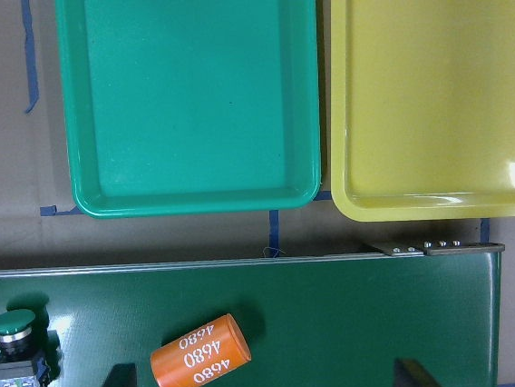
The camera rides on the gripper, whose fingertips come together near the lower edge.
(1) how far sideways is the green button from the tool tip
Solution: 20.8cm to the left
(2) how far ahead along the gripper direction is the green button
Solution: 21.2cm
